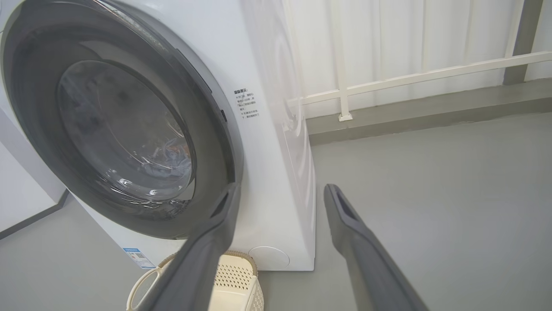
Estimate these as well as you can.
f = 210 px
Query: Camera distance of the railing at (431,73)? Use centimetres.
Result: 106.3 centimetres
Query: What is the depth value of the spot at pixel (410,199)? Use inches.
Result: 28.4 inches
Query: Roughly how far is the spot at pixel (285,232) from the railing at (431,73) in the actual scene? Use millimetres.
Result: 1174 millimetres
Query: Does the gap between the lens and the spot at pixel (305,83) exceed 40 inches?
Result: yep
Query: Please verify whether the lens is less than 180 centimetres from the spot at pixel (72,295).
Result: yep
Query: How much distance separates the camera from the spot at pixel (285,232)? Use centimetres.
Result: 49.8 centimetres
